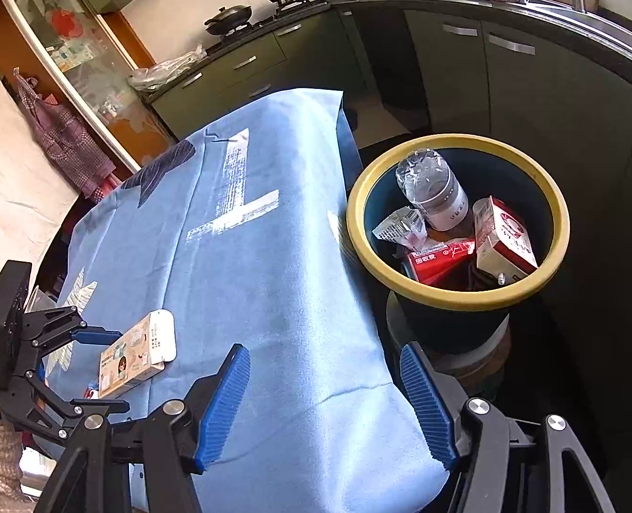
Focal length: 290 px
Distance (the plastic bottle at column 433, row 190, the yellow-rimmed bin at column 555, row 209) - 5.4 inches
depth reading for the spot at column 451, row 209 - 12.2 inches
the box at column 136, row 355 distance from lens - 8.5 inches
distance camera to the spot at column 433, row 432 - 2.8 inches
the yellow-rimmed bin at column 555, row 209 camera depth - 8.4 inches
